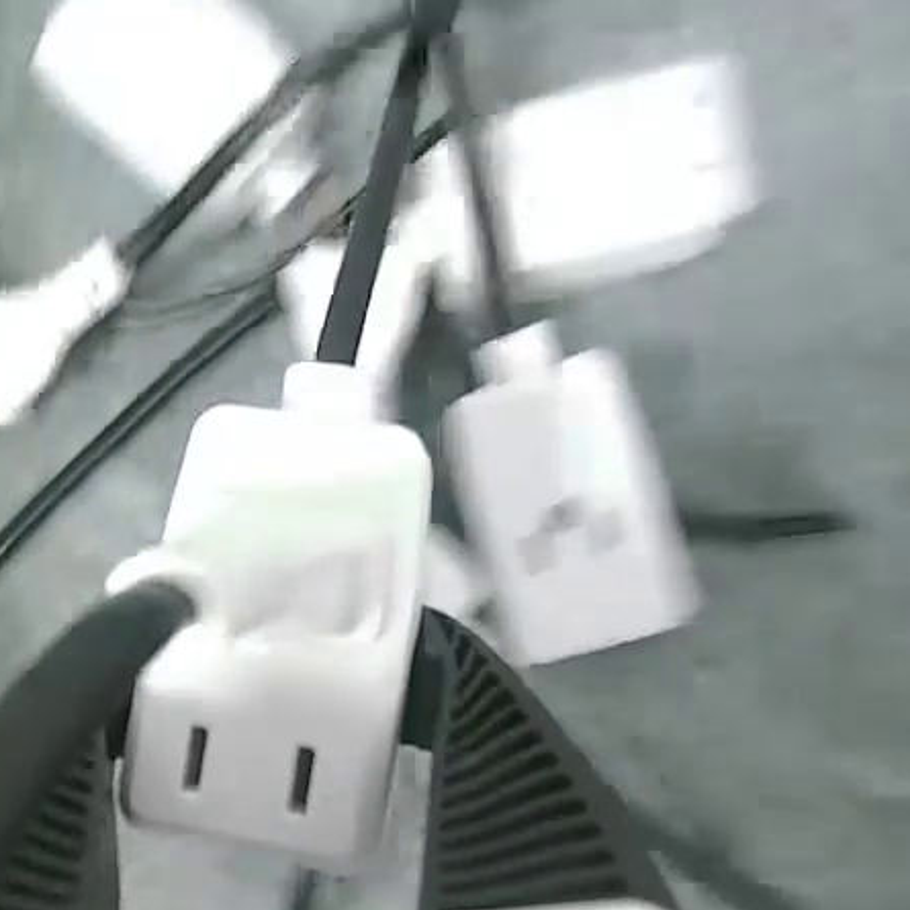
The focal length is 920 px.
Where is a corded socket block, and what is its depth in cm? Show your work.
Pixel: (266, 710)
Edges: (245, 838), (325, 366)
Span in pixels = √((325 - 245)² + (838 - 366)²) = 479 px
Actual span ≈ 5.8 cm
Depth = focal length · actual span / span in pixels = 920 · 5.8 / 479 = 11.1 cm
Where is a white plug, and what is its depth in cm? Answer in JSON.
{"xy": [3, 346], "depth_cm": 19.0}
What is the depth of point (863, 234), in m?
0.181
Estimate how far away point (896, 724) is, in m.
0.176
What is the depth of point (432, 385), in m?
0.190
